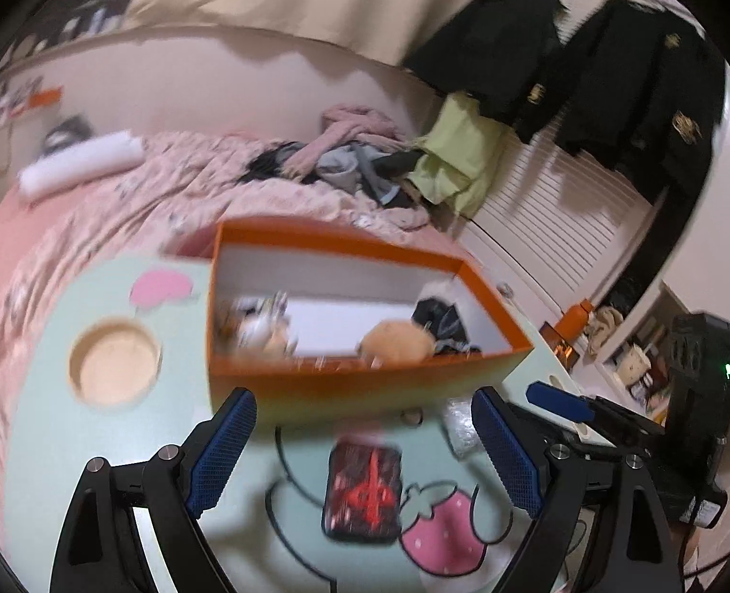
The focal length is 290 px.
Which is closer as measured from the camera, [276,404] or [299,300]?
[276,404]

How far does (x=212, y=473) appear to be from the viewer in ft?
0.22

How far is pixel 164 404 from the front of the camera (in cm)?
14.1

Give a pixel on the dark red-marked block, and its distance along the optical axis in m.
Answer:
(364, 494), 0.128 m

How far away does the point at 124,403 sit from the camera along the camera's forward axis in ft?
0.41

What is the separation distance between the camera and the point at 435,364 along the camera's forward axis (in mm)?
170

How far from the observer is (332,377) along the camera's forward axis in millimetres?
144

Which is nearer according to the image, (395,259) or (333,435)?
(333,435)

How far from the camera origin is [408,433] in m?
0.19

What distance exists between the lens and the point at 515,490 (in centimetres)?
6.6

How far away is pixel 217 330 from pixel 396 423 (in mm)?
145

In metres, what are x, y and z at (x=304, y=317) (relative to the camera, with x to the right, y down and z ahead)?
(-0.051, 0.017, 0.244)

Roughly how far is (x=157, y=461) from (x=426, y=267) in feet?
0.91

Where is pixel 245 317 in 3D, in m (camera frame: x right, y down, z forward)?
(-0.091, 0.015, 0.211)

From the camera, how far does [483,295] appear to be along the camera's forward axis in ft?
0.93

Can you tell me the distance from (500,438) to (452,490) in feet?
0.38

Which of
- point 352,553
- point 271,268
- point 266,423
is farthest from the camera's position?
point 271,268

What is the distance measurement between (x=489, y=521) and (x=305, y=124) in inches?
54.89
